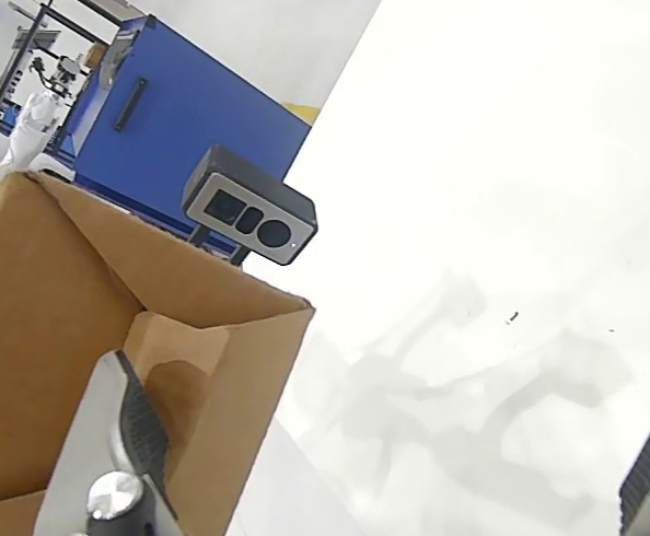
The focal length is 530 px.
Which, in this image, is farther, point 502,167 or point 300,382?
point 300,382

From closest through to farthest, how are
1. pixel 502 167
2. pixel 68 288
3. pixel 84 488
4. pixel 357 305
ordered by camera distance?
pixel 84 488
pixel 68 288
pixel 502 167
pixel 357 305

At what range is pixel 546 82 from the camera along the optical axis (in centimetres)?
46.2

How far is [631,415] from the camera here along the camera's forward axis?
28.6cm

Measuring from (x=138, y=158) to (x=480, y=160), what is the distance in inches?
41.07

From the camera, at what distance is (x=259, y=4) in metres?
3.64

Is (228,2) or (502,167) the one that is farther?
(228,2)

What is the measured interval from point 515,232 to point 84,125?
4.299 ft

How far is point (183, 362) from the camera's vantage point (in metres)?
0.16

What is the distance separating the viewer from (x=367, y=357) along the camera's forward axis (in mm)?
479

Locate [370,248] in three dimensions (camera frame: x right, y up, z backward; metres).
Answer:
(0.052, 0.017, -0.546)

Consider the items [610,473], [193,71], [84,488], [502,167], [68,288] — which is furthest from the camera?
[193,71]

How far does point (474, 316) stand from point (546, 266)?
0.219ft

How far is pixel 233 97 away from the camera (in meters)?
1.38

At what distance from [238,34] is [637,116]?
3684 millimetres

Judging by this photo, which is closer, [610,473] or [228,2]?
[610,473]

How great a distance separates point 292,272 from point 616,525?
1.449 feet

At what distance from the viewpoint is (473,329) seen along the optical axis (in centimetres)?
40.2

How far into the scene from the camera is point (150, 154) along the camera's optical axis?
133.9cm

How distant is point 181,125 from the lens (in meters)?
1.35

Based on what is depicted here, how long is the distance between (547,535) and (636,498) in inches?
10.23

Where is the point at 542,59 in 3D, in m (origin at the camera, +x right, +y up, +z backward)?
(0.200, 0.187, -0.478)

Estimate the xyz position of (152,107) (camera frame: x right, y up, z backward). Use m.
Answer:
(-0.394, 0.372, -1.324)
